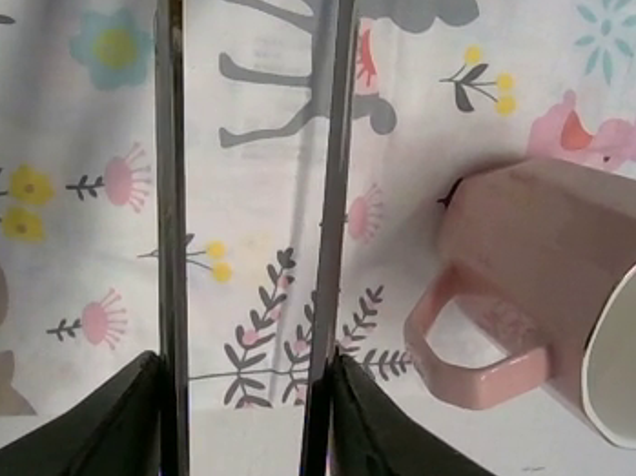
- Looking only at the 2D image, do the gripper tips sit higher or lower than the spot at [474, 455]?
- In the 2D image, the gripper tips appear higher than the spot at [474, 455].
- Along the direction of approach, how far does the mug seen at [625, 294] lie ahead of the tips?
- Around 4.8 cm forward.
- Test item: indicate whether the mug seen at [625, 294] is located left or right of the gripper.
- My answer: right.
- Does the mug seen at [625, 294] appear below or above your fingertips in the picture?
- In the picture, the mug seen at [625, 294] is above the fingertips.
